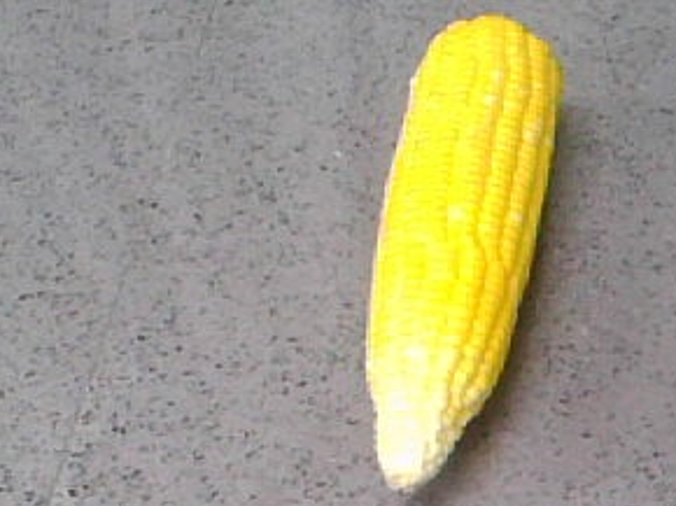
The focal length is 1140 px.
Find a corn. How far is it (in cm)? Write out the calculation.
Position in the image: (465, 192)
Opposite edges: (378, 238), (527, 268)
Span in the image = sqrt((527 - 378)**2 + (268 - 238)**2) = 152 px
Actual span ~ 4.5 cm
Distance from the camera = focal length * actual span / span in the image = 1140 * 4.5 / 152 = 33.8 cm
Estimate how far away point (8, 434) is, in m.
0.347
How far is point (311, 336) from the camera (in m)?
0.368
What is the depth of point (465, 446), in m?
0.340
